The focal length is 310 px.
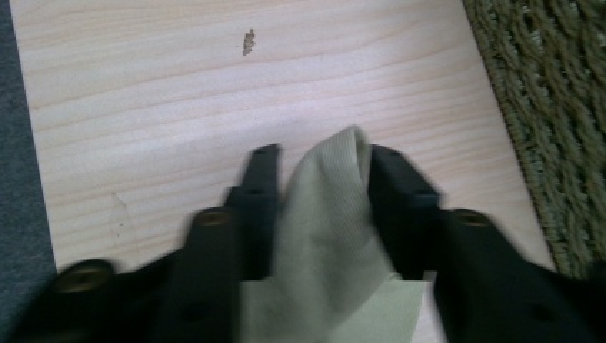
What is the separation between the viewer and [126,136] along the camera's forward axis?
0.503ft

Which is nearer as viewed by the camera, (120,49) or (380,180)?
(380,180)

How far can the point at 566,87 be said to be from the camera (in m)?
0.142

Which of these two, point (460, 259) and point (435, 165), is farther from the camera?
point (435, 165)

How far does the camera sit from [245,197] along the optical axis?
7.8 cm

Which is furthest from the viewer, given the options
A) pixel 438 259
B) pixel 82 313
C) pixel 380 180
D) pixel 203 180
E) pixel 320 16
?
pixel 320 16

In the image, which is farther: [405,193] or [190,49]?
[190,49]

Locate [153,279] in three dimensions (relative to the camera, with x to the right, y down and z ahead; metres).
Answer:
(-0.032, 0.023, 0.066)

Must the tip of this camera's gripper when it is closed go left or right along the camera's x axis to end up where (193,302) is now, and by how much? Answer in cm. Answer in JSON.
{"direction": "left", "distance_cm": 2.8}

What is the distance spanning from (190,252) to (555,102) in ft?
0.577

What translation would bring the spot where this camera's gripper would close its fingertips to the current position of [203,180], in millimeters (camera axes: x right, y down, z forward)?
(-59, 3, 43)

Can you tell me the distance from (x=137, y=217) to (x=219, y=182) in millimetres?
42

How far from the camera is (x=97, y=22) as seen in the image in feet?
0.524

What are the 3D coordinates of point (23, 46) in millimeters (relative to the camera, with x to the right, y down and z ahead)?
(-139, -62, 153)

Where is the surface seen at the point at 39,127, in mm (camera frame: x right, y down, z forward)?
(-128, -21, 149)

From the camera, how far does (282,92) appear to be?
6.56 inches

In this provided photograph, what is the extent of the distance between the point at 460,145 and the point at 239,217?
147 mm

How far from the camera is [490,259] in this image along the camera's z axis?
6.1 centimetres

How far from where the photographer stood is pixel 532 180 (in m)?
0.171

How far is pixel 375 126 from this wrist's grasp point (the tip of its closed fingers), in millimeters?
71

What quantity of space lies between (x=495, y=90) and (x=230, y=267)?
0.618ft

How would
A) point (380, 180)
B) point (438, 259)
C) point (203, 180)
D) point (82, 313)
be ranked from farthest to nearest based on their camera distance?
point (203, 180) → point (380, 180) → point (438, 259) → point (82, 313)

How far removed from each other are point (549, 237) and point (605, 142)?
6.1cm

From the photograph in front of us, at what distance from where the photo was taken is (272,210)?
79 mm

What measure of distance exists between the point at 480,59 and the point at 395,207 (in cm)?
15.0

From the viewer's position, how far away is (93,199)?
147mm

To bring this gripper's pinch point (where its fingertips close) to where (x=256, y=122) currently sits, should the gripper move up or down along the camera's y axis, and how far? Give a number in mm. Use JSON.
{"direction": "up", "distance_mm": 28}
